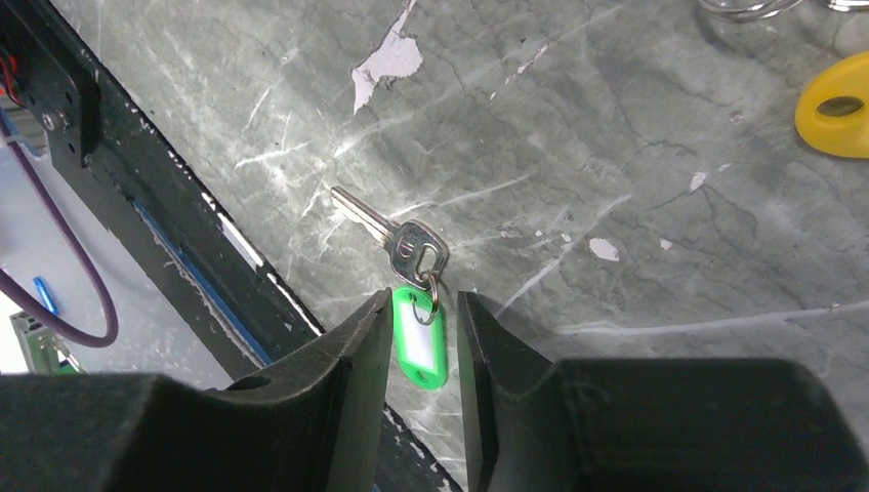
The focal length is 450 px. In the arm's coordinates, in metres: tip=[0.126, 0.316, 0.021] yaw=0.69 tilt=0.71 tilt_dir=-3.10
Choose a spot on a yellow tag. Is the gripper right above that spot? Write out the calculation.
Yellow tag: at (834, 101)
Going straight down, the gripper lands at: (440, 287)
Offset right in the picture ≈ 0.087 m
Offset up in the picture ≈ 0.071 m
Picture right, in the arm's axes = (cos(yaw), sin(yaw)) = (cos(0.69), sin(0.69)) = (0.771, 0.637)
Picture up, in the arm's axes = (-sin(yaw), cos(yaw)) = (-0.637, 0.771)
Move = offset right × picture right + offset up × picture up = 0.087 × (0.771, 0.637) + 0.071 × (-0.637, 0.771) = (0.022, 0.110) m
Goal = tip + move = (0.126, 0.316) + (0.022, 0.110) = (0.148, 0.426) m
Length of the move = √(0.022² + 0.110²) = 0.112 m
Lined up (within 0.02 m)? 0.112 ≥ 0.02, so no
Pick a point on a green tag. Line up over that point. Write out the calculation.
Green tag: at (417, 337)
Going straight down, the gripper lands at: (440, 287)
Offset right in the picture ≈ -0.011 m
Offset up in the picture ≈ -0.026 m
Picture right, in the arm's axes = (cos(yaw), sin(yaw)) = (cos(0.69), sin(0.69)) = (0.771, 0.637)
Picture up, in the arm's axes = (-sin(yaw), cos(yaw)) = (-0.637, 0.771)
Move = offset right × picture right + offset up × picture up = -0.011 × (0.771, 0.637) + (-0.026) × (-0.637, 0.771) = (0.008, -0.027) m
Goal = tip + move = (0.126, 0.316) + (0.008, -0.027) = (0.134, 0.289) m
Length of the move = √(0.008² + (-0.027)²) = 0.028 m
Lined up already (within 0.02 m)? 0.028 ≥ 0.02, so no
